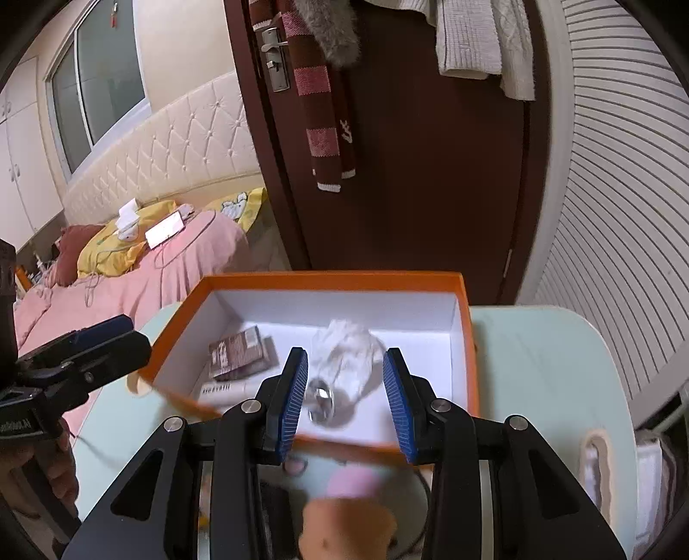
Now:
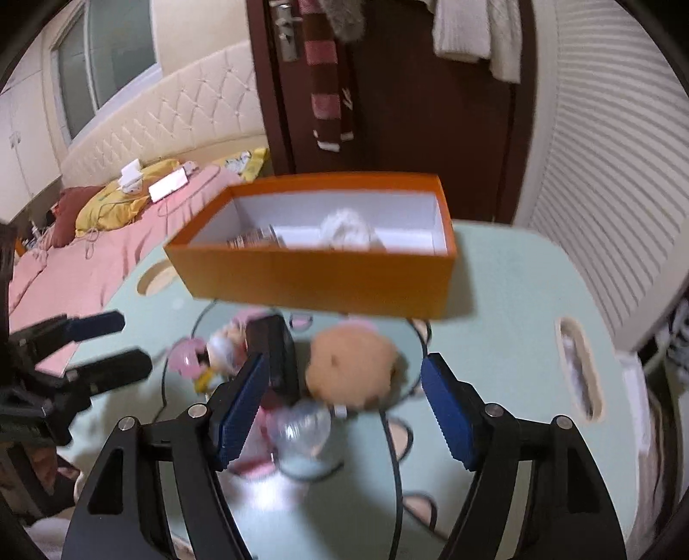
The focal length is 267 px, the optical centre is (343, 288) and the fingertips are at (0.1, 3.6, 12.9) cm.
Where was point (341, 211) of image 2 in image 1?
[338, 324]
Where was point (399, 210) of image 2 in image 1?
[412, 310]
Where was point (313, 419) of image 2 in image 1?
out of view
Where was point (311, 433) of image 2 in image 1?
out of view
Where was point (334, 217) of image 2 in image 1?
[329, 330]
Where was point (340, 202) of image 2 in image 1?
[340, 304]
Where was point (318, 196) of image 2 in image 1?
[313, 294]
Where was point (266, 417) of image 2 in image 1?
out of view
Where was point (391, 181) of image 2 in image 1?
[401, 280]
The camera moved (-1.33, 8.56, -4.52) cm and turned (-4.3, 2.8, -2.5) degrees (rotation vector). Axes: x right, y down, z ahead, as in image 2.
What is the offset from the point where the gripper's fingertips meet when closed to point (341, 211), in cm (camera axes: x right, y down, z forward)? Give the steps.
Match in image 1: (338, 324)
Lens distortion: small
Without the rotation = (338, 324) rotated by (4.3, -2.8, 2.5) degrees = (324, 303)
Parallax in y = 303 - 211 = 92 px
Pixels from centre = 303 - 288 = 15 px
Depth = (focal length · move down - pixels from centre · move ahead) / parallax = (267 · 8.56 - 15 · (-4.52)) / 92 = (2285.52 - (-67.8)) / 92 = 2353.32 / 92 = 25.6 cm
Right of the camera ≈ -0.2 cm
Down from the camera ≈ -7.6 cm
Offset = (right, down, depth) - fingertips = (-0.2, -7.6, 25.6) - (0.1, 3.6, 12.9) = (-0.3, -11.2, 12.7) cm
Between the fingers? no
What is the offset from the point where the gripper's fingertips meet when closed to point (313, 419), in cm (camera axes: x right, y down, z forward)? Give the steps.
Match in image 1: out of view, so can't triangulate
Depth by eye ≈ 14.0 cm
Right of the camera ≈ -1.7 cm
Down from the camera ≈ 7.6 cm
Offset = (right, down, depth) - fingertips = (-1.7, 7.6, 14.0) - (0.1, 3.6, 12.9) = (-1.8, 4.0, 1.1) cm
Between the fingers? no
